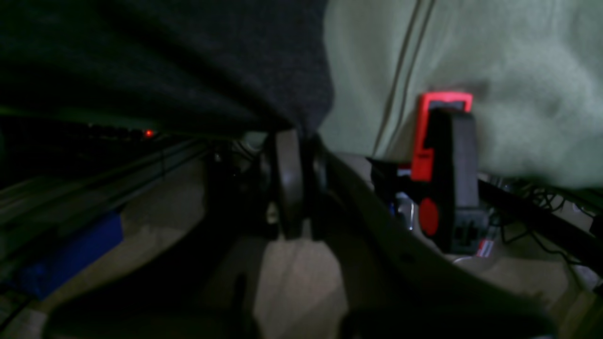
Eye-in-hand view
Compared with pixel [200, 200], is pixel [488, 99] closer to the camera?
Yes
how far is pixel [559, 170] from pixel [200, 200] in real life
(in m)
0.960 m
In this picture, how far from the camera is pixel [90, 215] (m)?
0.324 m
